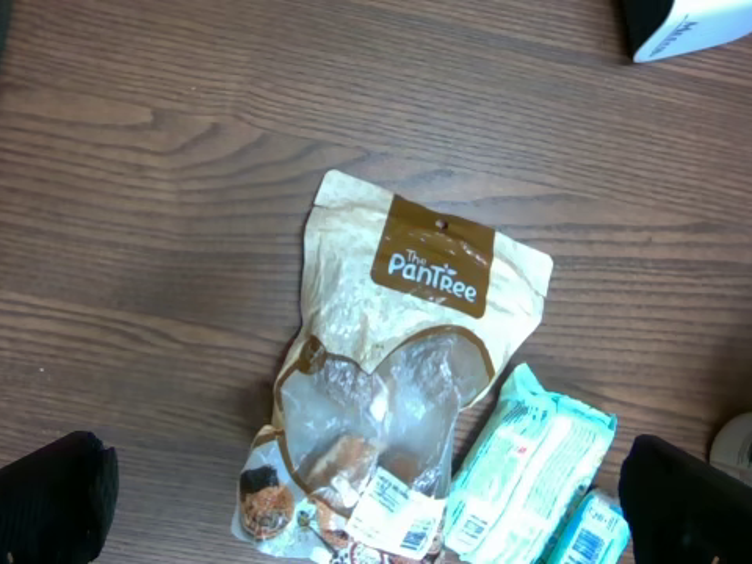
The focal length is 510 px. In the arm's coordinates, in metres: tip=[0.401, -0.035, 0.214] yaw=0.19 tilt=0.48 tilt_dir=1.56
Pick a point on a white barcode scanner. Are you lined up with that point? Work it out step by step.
White barcode scanner: at (672, 25)
Spot straight below the gripper: (315, 346)
Gap right in the image ≈ 0.200 m
Gap up in the image ≈ 0.186 m
Image right, in the arm's axes = (cos(yaw), sin(yaw)) = (cos(0.19), sin(0.19)) = (0.982, 0.189)
Image up, in the arm's axes = (-sin(yaw), cos(yaw)) = (-0.189, 0.982)
Move = gap right × image right + gap up × image up = 0.200 × (0.982, 0.189) + 0.186 × (-0.189, 0.982) = (0.161, 0.220) m
Target = tip + move = (0.401, -0.035) + (0.161, 0.220) = (0.562, 0.185) m
Length of the move = √(0.161² + 0.220²) = 0.273 m
Lined up (within 0.02 m)? 0.273 ≥ 0.02, so no
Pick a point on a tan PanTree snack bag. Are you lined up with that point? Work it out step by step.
Tan PanTree snack bag: at (425, 287)
Spot straight below the gripper: (315, 346)
Gap right in the image ≈ 0.061 m
Gap up in the image ≈ 0.034 m
Image right, in the arm's axes = (cos(yaw), sin(yaw)) = (cos(0.19), sin(0.19)) = (0.982, 0.189)
Image up, in the arm's axes = (-sin(yaw), cos(yaw)) = (-0.189, 0.982)
Move = gap right × image right + gap up × image up = 0.061 × (0.982, 0.189) + 0.034 × (-0.189, 0.982) = (0.053, 0.045) m
Target = tip + move = (0.401, -0.035) + (0.053, 0.045) = (0.454, 0.010) m
Length of the move = √(0.053² + 0.045²) = 0.070 m
Lined up (within 0.02 m)? 0.070 ≥ 0.02, so no
